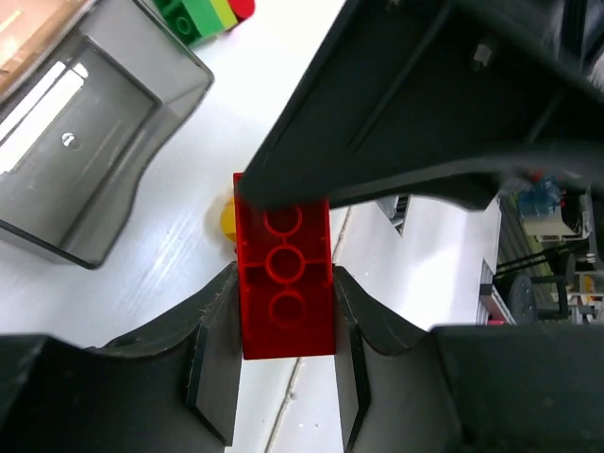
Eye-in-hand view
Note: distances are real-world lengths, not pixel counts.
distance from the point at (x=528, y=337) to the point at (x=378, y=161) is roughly 8 centimetres
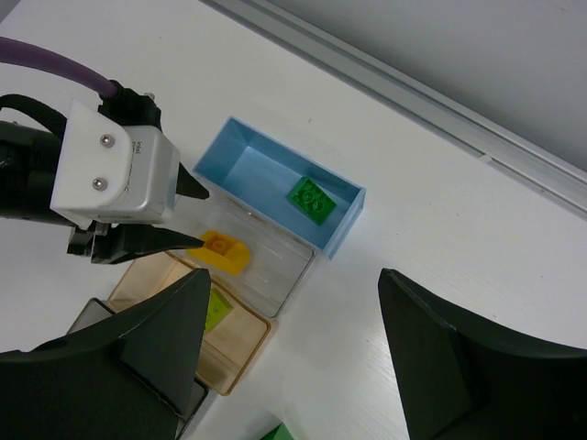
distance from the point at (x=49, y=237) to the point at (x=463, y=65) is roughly 55 centimetres
